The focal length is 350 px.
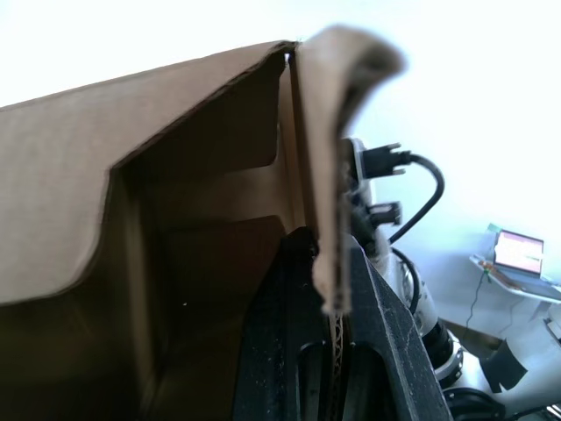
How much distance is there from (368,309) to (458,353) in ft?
1.044

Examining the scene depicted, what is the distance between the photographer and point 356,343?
6.0cm

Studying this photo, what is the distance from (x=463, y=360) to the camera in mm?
322

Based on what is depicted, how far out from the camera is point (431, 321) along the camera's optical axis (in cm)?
30.9

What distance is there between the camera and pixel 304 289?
70 millimetres

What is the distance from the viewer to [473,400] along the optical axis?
0.306 m

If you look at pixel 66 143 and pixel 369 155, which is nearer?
pixel 66 143

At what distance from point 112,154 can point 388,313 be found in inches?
2.30

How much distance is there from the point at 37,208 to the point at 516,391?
1.288ft

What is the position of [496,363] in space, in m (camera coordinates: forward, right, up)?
(0.332, 0.213, -0.150)

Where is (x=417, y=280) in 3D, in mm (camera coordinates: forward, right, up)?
(301, 122, -61)

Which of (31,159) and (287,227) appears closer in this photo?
(31,159)

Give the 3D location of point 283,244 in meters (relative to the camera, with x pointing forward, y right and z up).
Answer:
(0.082, 0.001, -0.008)

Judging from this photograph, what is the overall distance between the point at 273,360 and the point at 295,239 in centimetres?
3.2

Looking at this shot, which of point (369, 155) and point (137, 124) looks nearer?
point (137, 124)

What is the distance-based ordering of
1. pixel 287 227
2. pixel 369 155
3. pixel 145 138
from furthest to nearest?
pixel 369 155
pixel 287 227
pixel 145 138

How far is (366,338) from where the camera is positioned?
0.061 metres

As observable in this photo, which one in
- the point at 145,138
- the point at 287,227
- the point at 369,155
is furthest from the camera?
the point at 369,155

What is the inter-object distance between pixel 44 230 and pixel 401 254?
11.54 inches

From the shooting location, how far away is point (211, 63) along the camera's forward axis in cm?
6.0

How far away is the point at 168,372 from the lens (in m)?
0.112

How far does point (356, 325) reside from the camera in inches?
2.49
